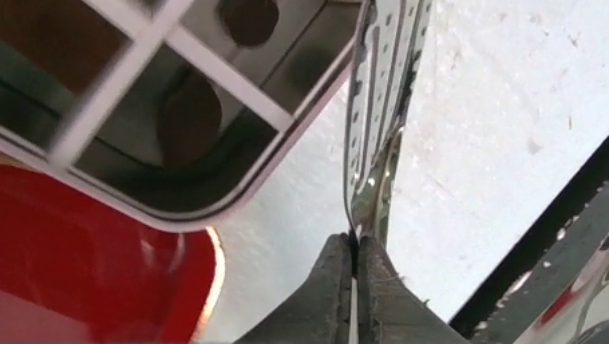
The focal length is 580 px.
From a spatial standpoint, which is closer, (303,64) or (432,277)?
(303,64)

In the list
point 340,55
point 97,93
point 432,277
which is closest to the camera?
point 97,93

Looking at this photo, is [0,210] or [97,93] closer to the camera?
[97,93]

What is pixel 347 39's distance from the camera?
0.176 meters

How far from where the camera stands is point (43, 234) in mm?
205

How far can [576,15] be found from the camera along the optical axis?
0.803 feet

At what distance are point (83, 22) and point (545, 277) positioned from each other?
0.248 metres

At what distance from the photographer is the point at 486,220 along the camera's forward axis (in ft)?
0.884

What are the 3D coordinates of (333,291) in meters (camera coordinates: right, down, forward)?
(0.006, 0.021, 0.103)

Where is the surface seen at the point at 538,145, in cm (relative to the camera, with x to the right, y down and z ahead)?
(11.1, -1.3, 26.3)

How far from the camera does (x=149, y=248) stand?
0.219 meters

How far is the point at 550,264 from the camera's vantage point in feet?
0.956

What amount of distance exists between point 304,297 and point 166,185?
0.098 meters

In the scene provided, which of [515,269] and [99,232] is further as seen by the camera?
[515,269]

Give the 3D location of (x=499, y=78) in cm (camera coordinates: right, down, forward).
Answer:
(8.5, -4.1, 24.4)

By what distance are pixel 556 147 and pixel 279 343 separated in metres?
0.228

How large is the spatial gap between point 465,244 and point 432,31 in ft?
0.342

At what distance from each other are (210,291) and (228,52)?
85mm

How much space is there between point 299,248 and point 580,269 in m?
0.166

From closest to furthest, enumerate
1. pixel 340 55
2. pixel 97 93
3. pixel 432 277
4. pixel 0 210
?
pixel 97 93 < pixel 340 55 < pixel 0 210 < pixel 432 277

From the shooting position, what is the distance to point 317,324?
0.087 meters

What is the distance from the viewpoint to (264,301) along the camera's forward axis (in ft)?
0.809

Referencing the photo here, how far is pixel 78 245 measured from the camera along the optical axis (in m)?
0.210
